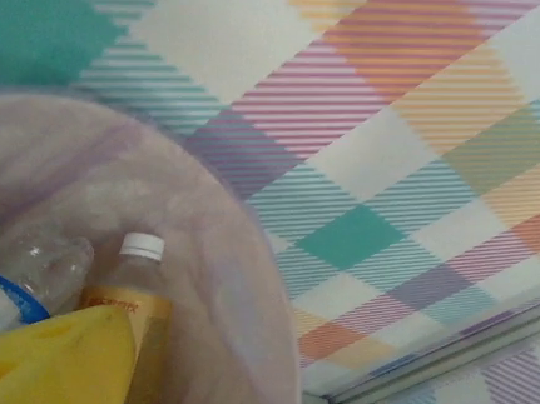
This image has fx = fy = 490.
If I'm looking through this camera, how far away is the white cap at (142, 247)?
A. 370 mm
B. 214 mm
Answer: A. 370 mm
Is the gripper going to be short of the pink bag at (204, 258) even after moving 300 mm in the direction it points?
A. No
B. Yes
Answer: A. No
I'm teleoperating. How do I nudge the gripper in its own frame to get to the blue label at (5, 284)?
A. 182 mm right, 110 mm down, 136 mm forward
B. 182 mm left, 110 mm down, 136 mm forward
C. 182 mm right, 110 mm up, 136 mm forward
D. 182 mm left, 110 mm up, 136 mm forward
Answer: B. 182 mm left, 110 mm down, 136 mm forward
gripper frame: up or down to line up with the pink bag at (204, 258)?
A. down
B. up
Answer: A. down
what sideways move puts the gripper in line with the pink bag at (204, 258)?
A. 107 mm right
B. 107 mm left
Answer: B. 107 mm left
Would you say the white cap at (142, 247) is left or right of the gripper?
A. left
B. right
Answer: A. left
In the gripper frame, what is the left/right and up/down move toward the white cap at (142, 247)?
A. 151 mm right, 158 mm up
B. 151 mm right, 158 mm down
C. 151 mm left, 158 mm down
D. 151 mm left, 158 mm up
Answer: C. 151 mm left, 158 mm down
